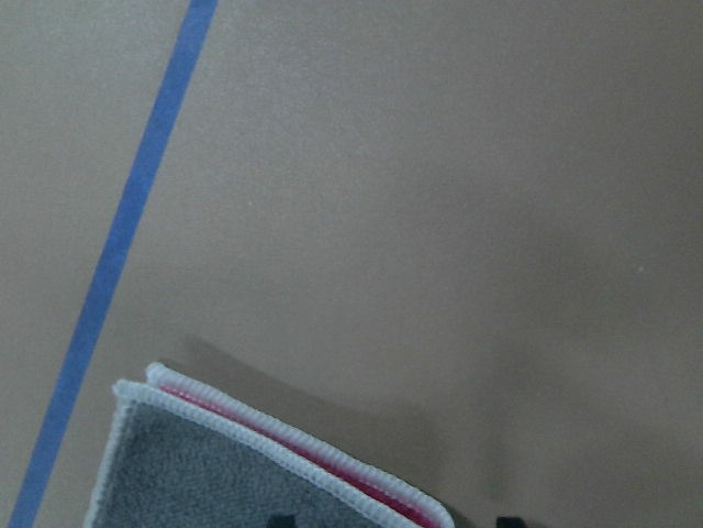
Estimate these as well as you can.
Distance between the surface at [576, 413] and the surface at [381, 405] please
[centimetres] ~6.0cm
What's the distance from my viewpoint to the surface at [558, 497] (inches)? I'd say 6.2in.
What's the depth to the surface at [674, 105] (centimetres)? Roughly 14.8cm.
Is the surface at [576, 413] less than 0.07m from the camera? No
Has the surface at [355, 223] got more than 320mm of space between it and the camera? No
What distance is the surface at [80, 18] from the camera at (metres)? Estimated at 0.189m.
